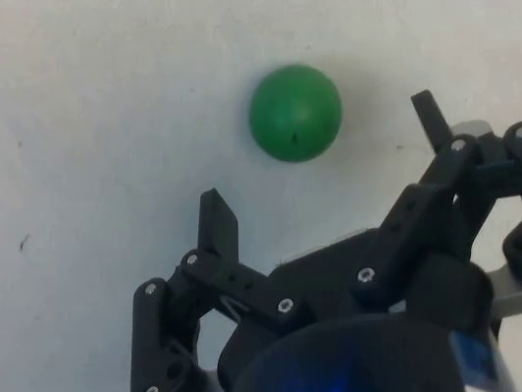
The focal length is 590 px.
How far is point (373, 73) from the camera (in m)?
0.289
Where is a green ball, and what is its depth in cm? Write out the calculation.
Pixel: (296, 104)
Edge pixels: (295, 65), (295, 161)
Size in the image = 161 - 65 = 96 px
Actual size ≈ 4.3 cm
Depth = focal length * actual size / size in the image = 590 * 4.3 / 96 = 26.4 cm
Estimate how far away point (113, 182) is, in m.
0.331
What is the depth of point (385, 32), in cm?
27.5
